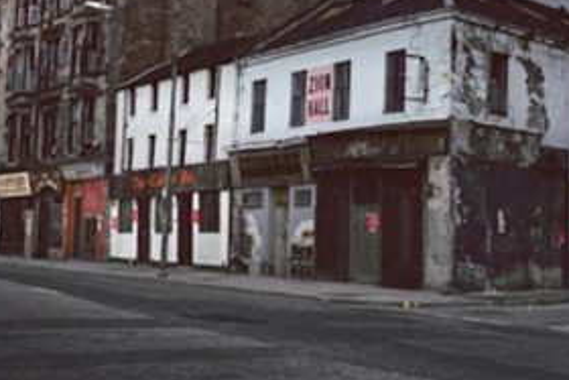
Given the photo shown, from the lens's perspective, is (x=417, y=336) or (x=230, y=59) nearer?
(x=417, y=336)

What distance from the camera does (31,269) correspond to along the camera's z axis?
117ft

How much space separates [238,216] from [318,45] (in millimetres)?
7489

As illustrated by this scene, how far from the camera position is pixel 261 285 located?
28.7 metres

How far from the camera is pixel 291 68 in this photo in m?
33.9

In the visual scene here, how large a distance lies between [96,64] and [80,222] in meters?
7.73

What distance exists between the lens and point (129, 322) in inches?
599

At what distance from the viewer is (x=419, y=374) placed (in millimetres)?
10780

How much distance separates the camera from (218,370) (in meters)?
10.4

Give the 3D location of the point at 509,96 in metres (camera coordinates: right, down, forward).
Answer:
(6.94, -2.89, 29.62)

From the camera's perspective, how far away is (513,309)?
78.3 feet

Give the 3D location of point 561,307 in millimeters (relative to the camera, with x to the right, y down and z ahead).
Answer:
(7064, 2986, 24756)

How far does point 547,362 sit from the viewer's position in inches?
495

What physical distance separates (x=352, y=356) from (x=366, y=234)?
18.2 metres

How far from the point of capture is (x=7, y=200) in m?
53.2

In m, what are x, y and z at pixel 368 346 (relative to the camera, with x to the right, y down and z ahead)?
(1.16, 2.13, 13.38)

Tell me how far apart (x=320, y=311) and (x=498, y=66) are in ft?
42.9

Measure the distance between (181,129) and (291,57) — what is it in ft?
26.6

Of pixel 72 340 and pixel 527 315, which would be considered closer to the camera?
pixel 72 340

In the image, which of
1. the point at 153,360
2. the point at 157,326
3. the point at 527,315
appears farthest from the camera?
the point at 527,315

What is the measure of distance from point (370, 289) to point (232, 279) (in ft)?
18.8

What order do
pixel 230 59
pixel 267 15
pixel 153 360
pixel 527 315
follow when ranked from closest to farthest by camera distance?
1. pixel 153 360
2. pixel 527 315
3. pixel 230 59
4. pixel 267 15

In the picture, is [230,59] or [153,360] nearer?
[153,360]
